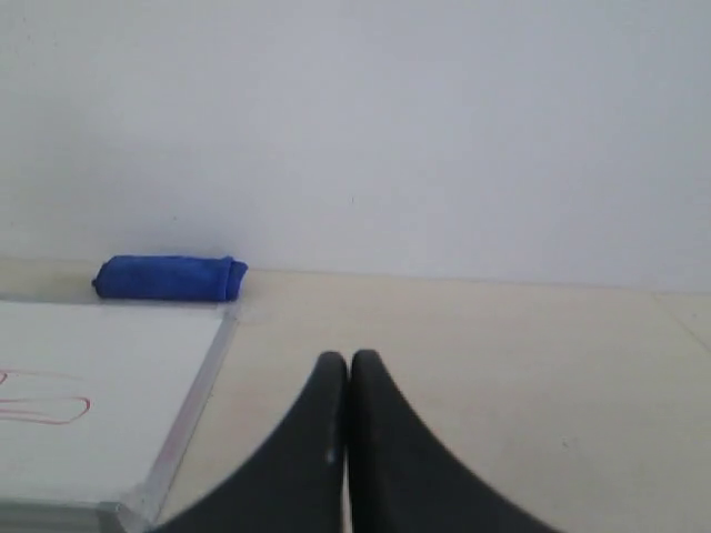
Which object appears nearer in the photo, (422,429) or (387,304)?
(422,429)

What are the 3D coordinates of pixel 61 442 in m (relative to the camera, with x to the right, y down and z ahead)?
(-0.216, 0.147, 0.409)

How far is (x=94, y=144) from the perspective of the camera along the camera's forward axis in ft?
2.103

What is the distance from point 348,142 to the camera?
629mm

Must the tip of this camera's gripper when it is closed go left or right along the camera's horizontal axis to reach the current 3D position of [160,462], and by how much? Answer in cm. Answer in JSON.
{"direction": "left", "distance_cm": 13.7}

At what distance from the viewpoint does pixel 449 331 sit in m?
0.582

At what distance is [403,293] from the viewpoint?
659 millimetres

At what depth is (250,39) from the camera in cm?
58.5

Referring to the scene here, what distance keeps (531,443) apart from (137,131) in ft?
1.711

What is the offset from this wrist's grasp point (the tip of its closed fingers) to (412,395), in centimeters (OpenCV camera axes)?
(5.2, 10.1, 35.9)

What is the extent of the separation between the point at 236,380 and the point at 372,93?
0.334 metres

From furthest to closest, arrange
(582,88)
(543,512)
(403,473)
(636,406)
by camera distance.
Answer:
(582,88), (636,406), (543,512), (403,473)

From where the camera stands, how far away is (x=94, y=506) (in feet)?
1.084

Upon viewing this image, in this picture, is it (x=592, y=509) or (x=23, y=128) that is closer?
(x=592, y=509)

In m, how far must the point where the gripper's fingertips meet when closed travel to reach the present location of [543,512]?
0.319

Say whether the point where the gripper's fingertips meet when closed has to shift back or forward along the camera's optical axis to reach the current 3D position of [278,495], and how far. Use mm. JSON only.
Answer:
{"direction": "back", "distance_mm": 54}

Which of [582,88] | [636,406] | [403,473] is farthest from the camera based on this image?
[582,88]

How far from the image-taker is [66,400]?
45.3 centimetres

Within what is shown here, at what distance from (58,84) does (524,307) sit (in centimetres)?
58.4

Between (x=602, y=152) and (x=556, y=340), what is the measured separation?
221mm

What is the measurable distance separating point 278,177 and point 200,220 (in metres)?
0.115

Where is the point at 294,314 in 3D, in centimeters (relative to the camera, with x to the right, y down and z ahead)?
(-6.5, 7.8, 60.1)

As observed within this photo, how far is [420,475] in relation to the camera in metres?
0.071

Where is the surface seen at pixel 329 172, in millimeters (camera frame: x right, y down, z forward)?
(-29, -84, 645)

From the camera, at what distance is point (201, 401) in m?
0.458

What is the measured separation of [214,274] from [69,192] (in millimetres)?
217
